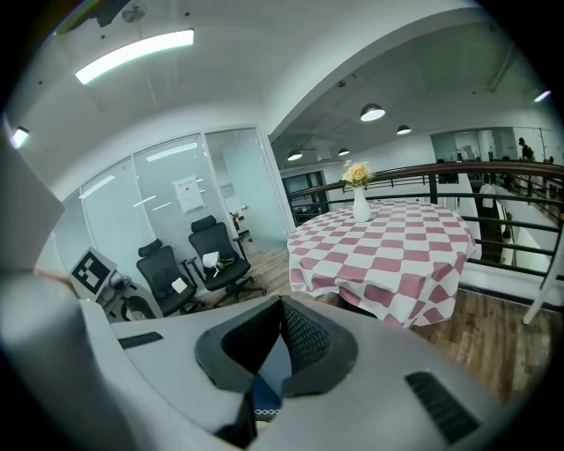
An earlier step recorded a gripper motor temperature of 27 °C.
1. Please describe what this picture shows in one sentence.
The picture shows a fisheye view of an office area with a round table covered by a red and white checked cloth, a white vase of flowers, two black office chairs, glass partitions and a dark railing.
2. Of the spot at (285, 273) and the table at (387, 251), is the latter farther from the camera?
No.
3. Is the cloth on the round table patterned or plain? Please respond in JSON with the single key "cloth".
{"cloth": "patterned"}
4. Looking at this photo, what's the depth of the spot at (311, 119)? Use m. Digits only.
3.57
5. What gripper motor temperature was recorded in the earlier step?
The recorded gripper motor temperature was 27 °C.
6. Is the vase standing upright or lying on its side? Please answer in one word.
Upright
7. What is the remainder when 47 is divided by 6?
The remainder is 5.
